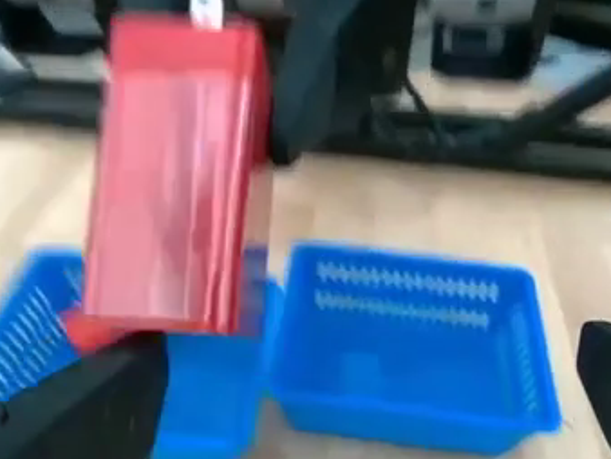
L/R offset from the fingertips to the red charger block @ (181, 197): left 1.3 in
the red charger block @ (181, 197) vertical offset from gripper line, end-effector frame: up 1.2 in
